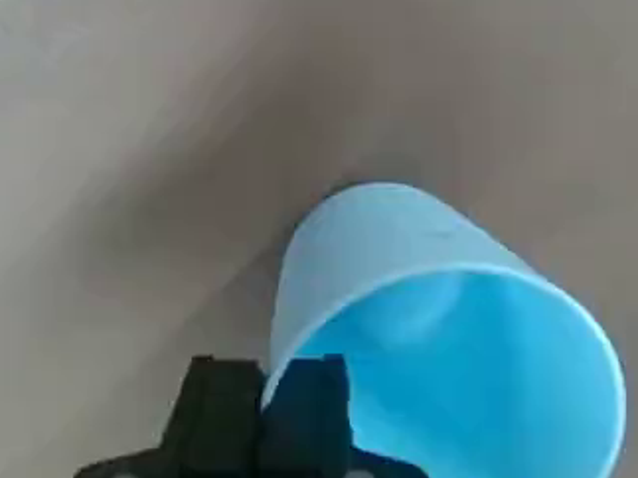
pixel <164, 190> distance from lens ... 22 cm
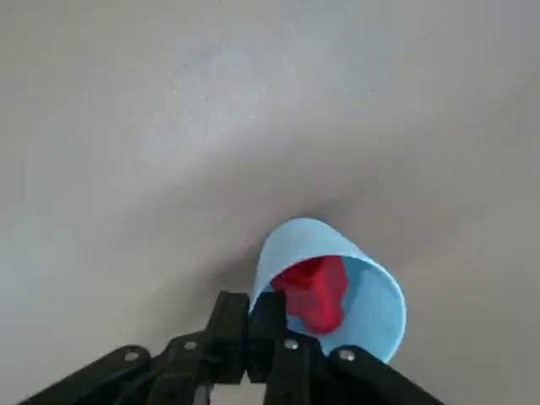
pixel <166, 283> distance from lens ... 23 cm
